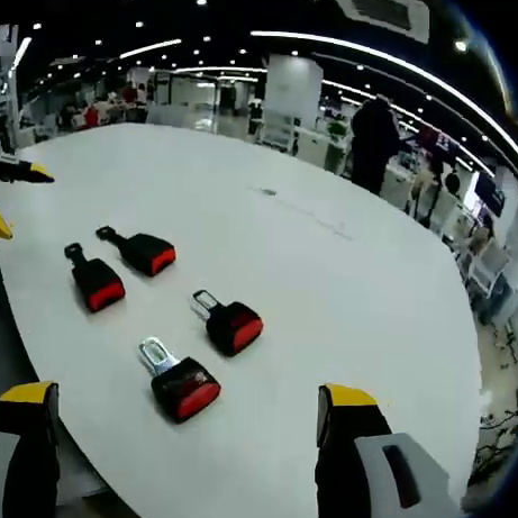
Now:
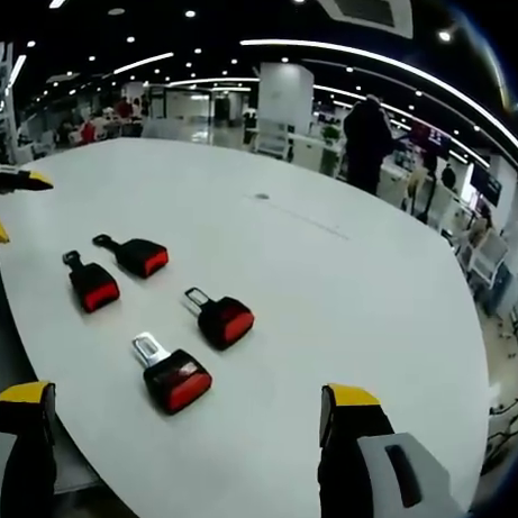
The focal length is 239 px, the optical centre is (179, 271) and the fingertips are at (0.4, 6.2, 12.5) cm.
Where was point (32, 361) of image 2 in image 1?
[33, 362]
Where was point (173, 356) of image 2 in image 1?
[182, 364]
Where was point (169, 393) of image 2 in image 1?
[178, 403]
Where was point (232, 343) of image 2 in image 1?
[240, 350]
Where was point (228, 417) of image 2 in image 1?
[235, 425]
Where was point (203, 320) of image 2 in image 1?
[212, 326]
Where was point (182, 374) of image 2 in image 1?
[191, 384]
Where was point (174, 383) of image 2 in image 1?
[184, 392]
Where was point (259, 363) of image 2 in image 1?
[265, 368]
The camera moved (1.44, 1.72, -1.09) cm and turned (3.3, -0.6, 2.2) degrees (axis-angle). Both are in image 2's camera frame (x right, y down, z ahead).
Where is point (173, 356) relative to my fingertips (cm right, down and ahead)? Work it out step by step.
Match in image 1: (182, 364)
Lens distortion: small
Corrected for the turn = (182, 364) rotated by (-3.3, 0.6, -2.2) degrees = (189, 380)
Disparity in y = 380 − 356 = 24 px
Pixels from centre = 380 − 271 = 109 px
Depth = (focal length × move down − pixels from centre × move ahead) ÷ disparity = (239 × 1.72 − 109 × (-1.09)) ÷ 24 = (411.08 − (-118.81)) ÷ 24 = 529.89 ÷ 24 = 22.1 cm
Right of the camera ≈ -0.6 cm
Down from the camera ≈ 8.3 cm
From the fingertips = (right, down, depth) − fingertips = (-0.6, 8.3, 22.1) − (0.4, 6.2, 12.5) = (-1.0, 2.1, 9.6) cm
Between the fingers? no
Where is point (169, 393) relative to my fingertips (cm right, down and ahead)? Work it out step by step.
Match in image 1: (178, 403)
Lens distortion: too large to triangulate
Depth ≈ 18.7 cm
Right of the camera ≈ -0.9 cm
Down from the camera ≈ 10.6 cm
From the fingertips = (right, down, depth) − fingertips = (-0.9, 10.6, 18.7) − (0.4, 6.2, 12.5) = (-1.3, 4.4, 6.2) cm
Between the fingers? no
